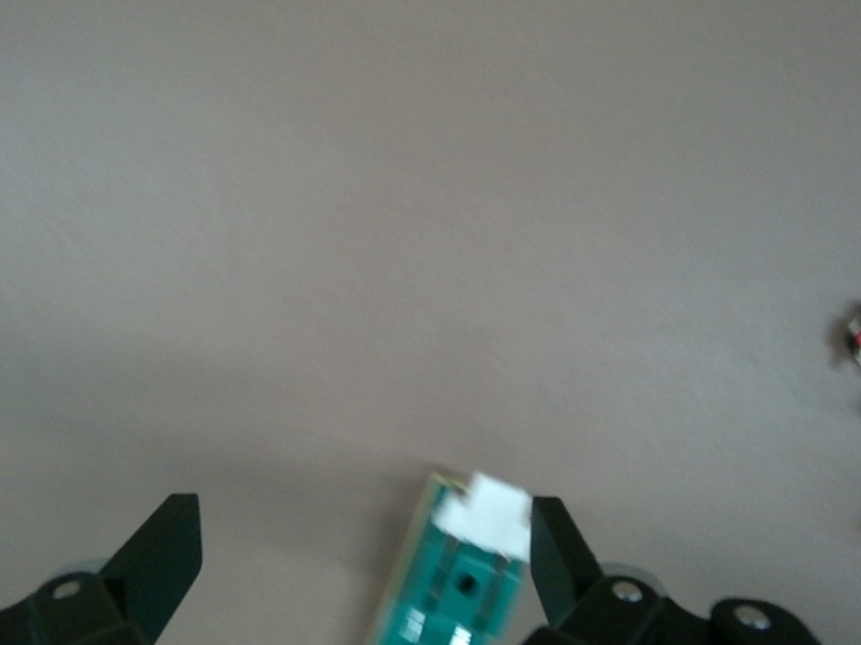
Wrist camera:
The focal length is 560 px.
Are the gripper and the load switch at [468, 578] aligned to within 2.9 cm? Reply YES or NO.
NO

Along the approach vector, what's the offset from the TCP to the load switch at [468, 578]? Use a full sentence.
The along-axis distance from the fingertips to the load switch at [468, 578] works out to 0.062 m.

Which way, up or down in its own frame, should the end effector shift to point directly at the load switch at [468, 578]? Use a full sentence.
In the end effector's frame, the vertical direction toward the load switch at [468, 578] is down.

